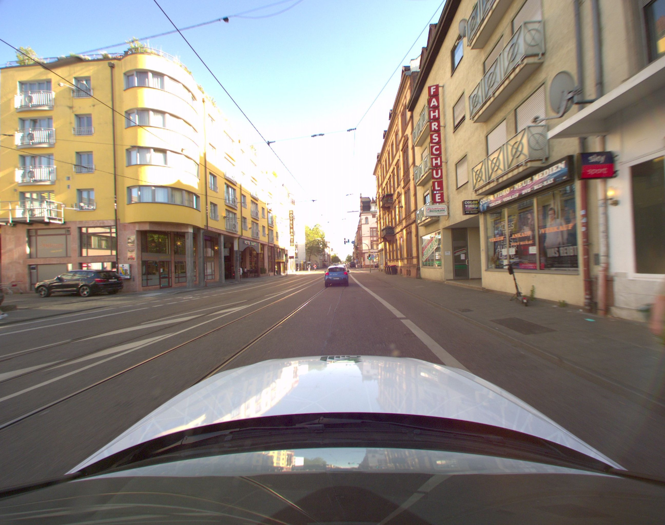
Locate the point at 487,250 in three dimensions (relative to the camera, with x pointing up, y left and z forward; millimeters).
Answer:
(446, -6123, 10130)

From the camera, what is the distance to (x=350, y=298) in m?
11.3

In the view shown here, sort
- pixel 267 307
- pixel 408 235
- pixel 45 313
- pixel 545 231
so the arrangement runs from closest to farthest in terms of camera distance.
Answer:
pixel 545 231, pixel 267 307, pixel 45 313, pixel 408 235

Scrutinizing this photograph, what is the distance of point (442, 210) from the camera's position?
1351 cm

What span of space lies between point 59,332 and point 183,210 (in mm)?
13683

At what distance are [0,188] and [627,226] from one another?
3595 cm

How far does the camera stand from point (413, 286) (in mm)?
14618

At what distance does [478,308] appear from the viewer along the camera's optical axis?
7.42 m

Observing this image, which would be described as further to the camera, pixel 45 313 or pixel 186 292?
pixel 186 292

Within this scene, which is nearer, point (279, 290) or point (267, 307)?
point (267, 307)

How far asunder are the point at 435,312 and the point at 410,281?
415 inches

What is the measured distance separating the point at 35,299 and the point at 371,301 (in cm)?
2120

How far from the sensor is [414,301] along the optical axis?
9.84 m

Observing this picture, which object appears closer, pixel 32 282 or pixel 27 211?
pixel 27 211

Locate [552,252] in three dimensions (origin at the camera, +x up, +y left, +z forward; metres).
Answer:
(0.24, -6.35, 7.33)

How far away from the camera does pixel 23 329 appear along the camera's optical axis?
312 inches

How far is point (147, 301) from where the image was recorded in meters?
14.2

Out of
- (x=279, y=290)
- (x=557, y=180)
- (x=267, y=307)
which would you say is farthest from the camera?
(x=279, y=290)

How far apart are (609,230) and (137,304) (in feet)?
58.4

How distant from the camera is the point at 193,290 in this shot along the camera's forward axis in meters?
19.0

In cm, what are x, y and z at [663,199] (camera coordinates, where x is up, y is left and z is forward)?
(105, -563, 430)

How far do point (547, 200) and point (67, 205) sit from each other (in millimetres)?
28296

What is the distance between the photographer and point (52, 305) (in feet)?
41.4
